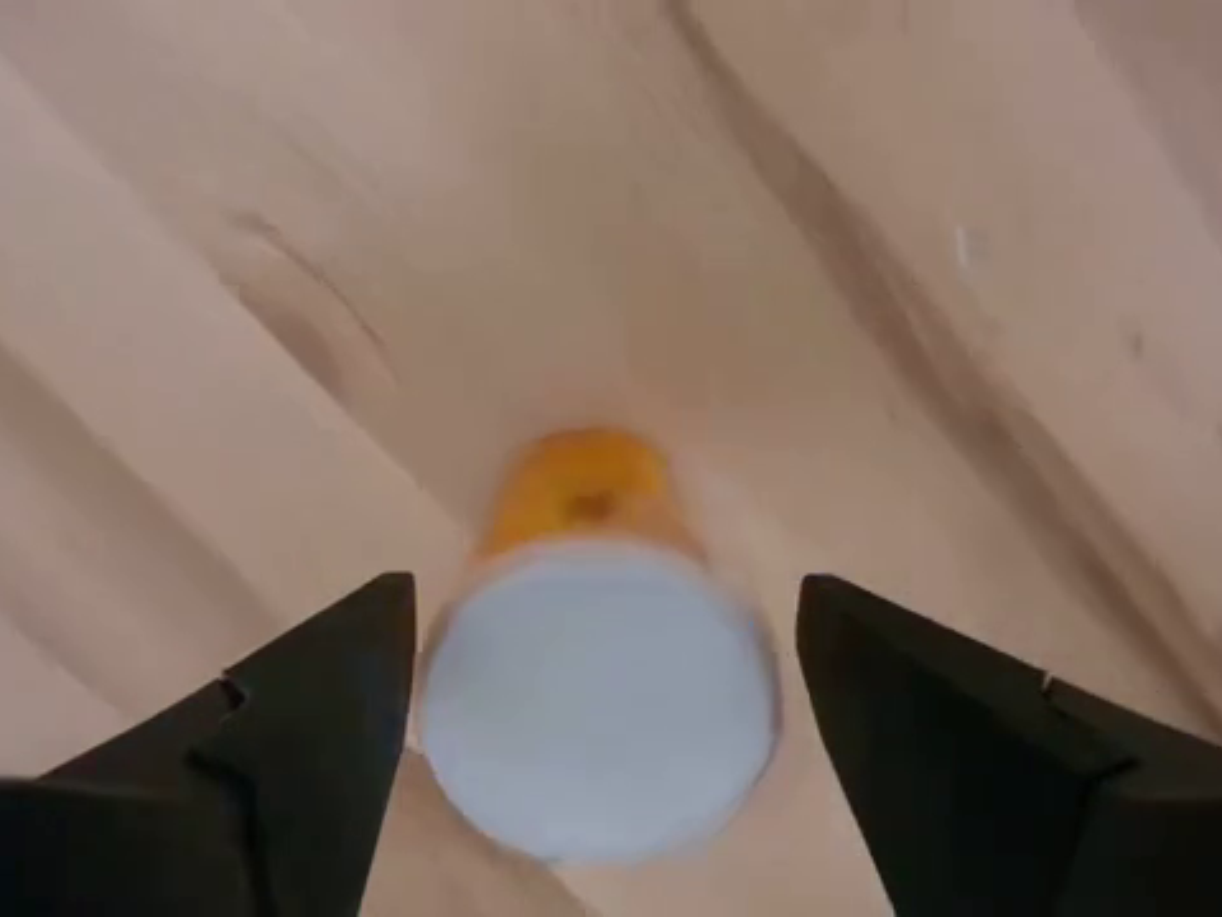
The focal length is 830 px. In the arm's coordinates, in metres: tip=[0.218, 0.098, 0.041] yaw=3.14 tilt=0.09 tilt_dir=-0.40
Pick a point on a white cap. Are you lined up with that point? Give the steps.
White cap: at (596, 701)
Going straight down, the gripper lands at: (618, 603)
Offset right in the image: about -0.003 m
Offset up in the image: about -0.005 m
Image right, in the arm's axes = (cos(yaw), sin(yaw)) = (cos(3.14), sin(3.14)) = (-1.000, 0.002)
Image up, in the arm's axes = (-sin(yaw), cos(yaw)) = (-0.002, -1.000)
Move = offset right * image right + offset up * image up = -0.003 * (-1.000, 0.002) + (-0.005) * (-0.002, -1.000) = (0.003, 0.005) m
Goal = tip + move = (0.218, 0.098) + (0.003, 0.005) = (0.221, 0.103) m
Distance to move = sqrt(0.003^2 + 0.005^2) = 0.006 m
Lined up (within 0.02 m)? 0.006 < 0.02, so yes
